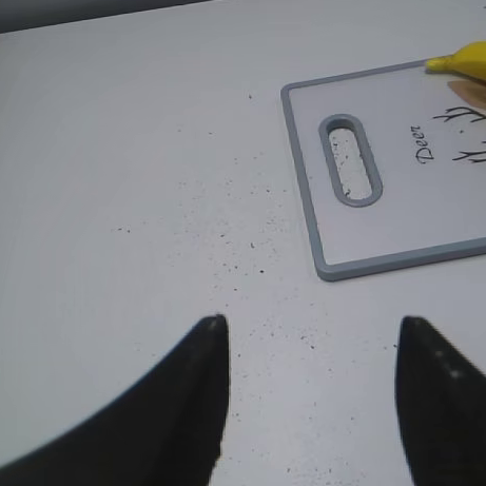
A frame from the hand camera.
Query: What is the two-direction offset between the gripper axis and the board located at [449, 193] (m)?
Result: right: 0.114 m, then down: 0.056 m
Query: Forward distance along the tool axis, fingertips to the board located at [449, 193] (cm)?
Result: 30.0 cm
